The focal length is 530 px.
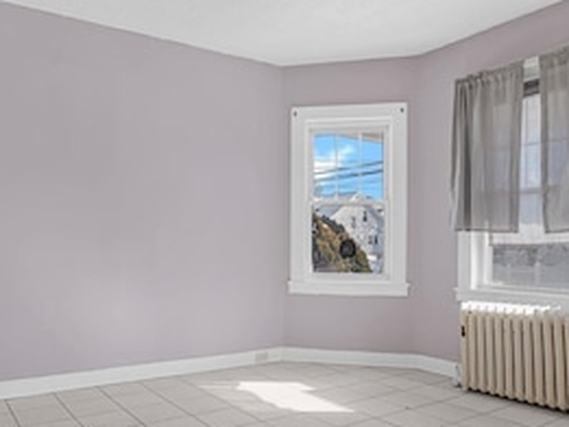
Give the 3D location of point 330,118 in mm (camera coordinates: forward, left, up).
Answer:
(5031, -373, 857)

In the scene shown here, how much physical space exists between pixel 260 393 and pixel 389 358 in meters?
1.47

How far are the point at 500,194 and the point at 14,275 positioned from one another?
365cm

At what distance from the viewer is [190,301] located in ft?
14.6

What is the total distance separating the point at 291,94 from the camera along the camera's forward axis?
5.11m

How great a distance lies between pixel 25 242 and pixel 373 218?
3.01 m

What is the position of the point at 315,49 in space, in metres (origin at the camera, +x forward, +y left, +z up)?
(4.72, -0.22, 1.40)

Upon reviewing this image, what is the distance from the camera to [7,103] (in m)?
3.63

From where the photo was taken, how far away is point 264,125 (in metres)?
4.99

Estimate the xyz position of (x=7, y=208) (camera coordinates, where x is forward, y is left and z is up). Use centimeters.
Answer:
(360, 200, 3)

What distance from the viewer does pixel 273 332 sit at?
4.93m

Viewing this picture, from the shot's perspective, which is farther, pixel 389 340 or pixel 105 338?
pixel 389 340

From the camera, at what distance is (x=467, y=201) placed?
4.41 metres

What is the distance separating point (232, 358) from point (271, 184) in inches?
64.4

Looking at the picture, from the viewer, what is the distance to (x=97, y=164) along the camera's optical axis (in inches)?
159

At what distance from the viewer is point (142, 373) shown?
4135mm

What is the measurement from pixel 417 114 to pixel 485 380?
2.31 meters

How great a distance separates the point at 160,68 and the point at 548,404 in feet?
12.5

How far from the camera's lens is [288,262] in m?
5.00

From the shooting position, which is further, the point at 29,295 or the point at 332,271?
the point at 332,271

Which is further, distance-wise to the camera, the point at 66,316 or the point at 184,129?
the point at 184,129
